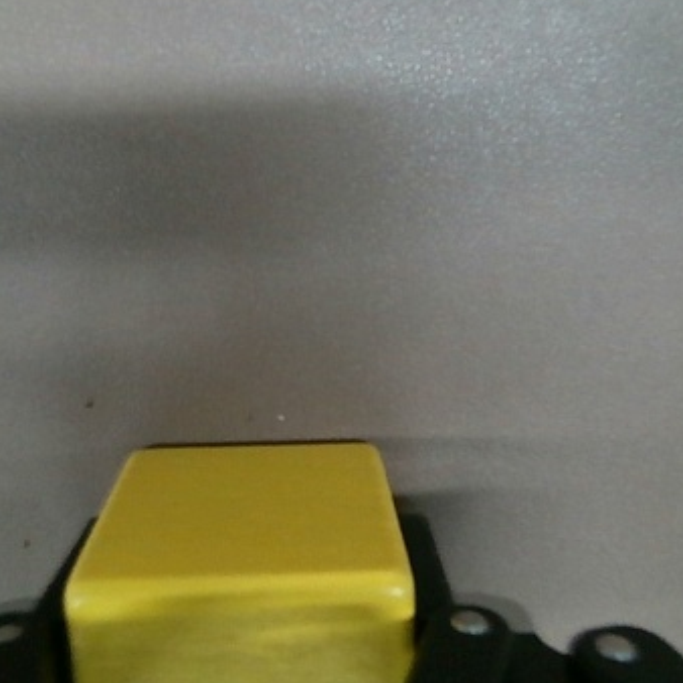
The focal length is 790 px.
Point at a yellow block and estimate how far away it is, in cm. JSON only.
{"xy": [239, 597], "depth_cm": 10.9}
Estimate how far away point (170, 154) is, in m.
0.145
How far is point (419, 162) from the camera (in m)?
0.146
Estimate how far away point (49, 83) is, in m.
0.142
